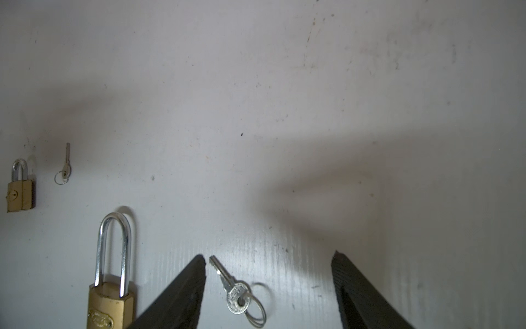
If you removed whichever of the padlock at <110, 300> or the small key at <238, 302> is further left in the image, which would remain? the small key
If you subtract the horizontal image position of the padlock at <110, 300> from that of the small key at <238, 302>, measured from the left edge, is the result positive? yes
